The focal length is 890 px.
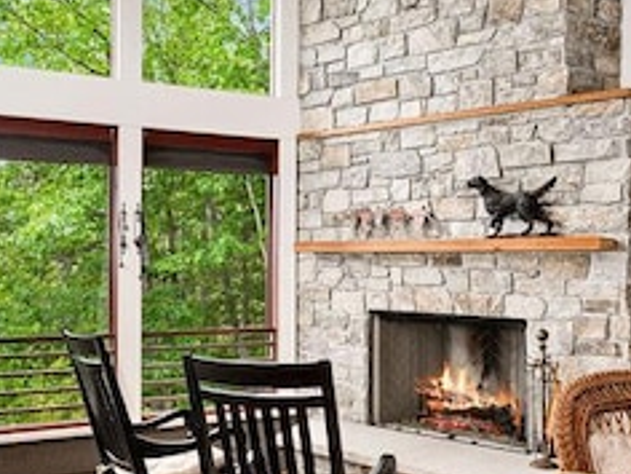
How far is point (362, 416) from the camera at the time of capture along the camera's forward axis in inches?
218

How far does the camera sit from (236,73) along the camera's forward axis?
6000mm

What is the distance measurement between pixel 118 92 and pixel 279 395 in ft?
9.99

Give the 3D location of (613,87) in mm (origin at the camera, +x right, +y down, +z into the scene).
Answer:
(1639, -817, 4895)

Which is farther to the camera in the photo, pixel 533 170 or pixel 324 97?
pixel 324 97

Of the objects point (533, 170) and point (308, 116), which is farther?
point (308, 116)

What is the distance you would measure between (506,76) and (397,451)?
2164 mm

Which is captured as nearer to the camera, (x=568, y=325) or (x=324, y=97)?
(x=568, y=325)

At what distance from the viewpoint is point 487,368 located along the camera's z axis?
533 cm

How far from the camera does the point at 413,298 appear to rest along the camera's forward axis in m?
5.37

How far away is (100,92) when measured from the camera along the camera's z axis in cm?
541

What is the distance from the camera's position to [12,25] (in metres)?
5.48

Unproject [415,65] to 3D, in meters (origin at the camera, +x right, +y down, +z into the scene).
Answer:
(0.62, -1.04, 5.47)

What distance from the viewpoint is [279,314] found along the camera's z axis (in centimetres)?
602

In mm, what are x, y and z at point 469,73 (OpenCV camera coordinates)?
(896, -941, 5192)

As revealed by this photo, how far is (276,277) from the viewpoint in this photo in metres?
6.05

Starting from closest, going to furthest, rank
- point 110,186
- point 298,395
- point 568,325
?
point 298,395 < point 568,325 < point 110,186

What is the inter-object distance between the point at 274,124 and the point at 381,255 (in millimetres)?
1164

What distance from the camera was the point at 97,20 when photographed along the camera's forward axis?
561 cm

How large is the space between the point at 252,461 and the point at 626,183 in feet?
8.17

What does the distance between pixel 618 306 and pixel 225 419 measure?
2.31 m

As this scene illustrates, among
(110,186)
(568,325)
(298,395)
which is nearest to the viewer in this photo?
(298,395)

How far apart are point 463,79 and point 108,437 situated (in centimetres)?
283
